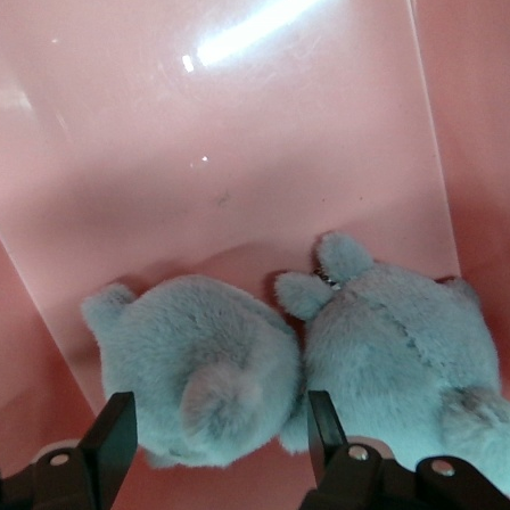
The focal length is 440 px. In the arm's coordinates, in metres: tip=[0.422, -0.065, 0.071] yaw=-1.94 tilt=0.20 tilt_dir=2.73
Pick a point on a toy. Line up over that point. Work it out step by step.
Toy: pixel (207, 359)
Spot straight below the gripper: (220, 410)
Gap right in the picture ≈ -0.006 m
Gap up in the picture ≈ 0.010 m
Picture right, in the arm's axes = (cos(yaw), sin(yaw)) = (cos(-1.94), sin(-1.94)) = (-0.361, -0.933)
Picture up, in the arm's axes = (-sin(yaw), cos(yaw)) = (0.933, -0.361)
Move = gap right × picture right + gap up × picture up = -0.006 × (-0.361, -0.933) + 0.010 × (0.933, -0.361) = (0.011, 0.002) m
Goal = tip + move = (0.422, -0.065) + (0.011, 0.002) = (0.433, -0.063) m
Length of the move = √(0.011² + 0.002²) = 0.011 m
Already lined up (within 0.02 m)? 0.011 < 0.02, so yes
